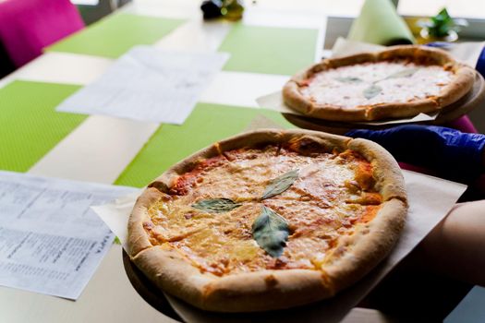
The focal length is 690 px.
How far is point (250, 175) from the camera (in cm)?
74.7
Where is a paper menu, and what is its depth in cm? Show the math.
Location: (148, 85)
Edges: (57, 107), (225, 61)
Size in pixels = sqrt((225 - 57)^2 + (107 - 61)^2) = 174 px
Physical size: about 30.5 cm
Depth = focal length * physical size / size in pixels = 690 * 30.5 / 174 = 120.9 cm
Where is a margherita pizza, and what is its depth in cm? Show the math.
Location: (270, 219)
Edges: (131, 246), (403, 194)
Size in pixels = sqrt((403 - 131)^2 + (246 - 194)^2) = 277 px
Physical size: about 26.8 cm
Depth = focal length * physical size / size in pixels = 690 * 26.8 / 277 = 66.8 cm
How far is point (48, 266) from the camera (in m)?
0.755
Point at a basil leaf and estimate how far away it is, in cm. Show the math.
Location: (271, 232)
Edges: (263, 206), (277, 257)
Size in pixels = sqrt((277 - 263)^2 + (257 - 206)^2) = 53 px
Physical size: about 4.9 cm
Depth = focal length * physical size / size in pixels = 690 * 4.9 / 53 = 63.8 cm
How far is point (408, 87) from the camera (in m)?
0.968
